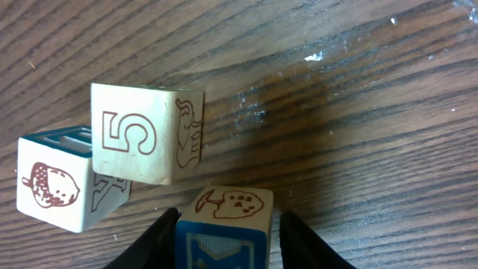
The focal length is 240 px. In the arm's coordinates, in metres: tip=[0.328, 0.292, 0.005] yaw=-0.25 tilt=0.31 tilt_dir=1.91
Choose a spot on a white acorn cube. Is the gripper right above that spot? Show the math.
White acorn cube: at (69, 196)
Where the gripper would land: (236, 222)
Error right in the picture ≈ -0.059 m
Error up in the picture ≈ 0.013 m
Picture right, in the arm's axes = (cos(yaw), sin(yaw)) = (cos(-0.25), sin(-0.25)) = (0.969, -0.247)
Picture up, in the arm's axes = (-sin(yaw), cos(yaw)) = (0.247, 0.969)
Move = error right × picture right + error up × picture up = -0.059 × (0.969, -0.247) + 0.013 × (0.247, 0.969) = (-0.054, 0.027) m
New position = tip + move = (0.328, 0.292) + (-0.054, 0.027) = (0.274, 0.319) m
Length of the move = √((-0.054)² + 0.027²) = 0.060 m
Lined up (within 0.02 m)? 0.060 ≥ 0.02, so no
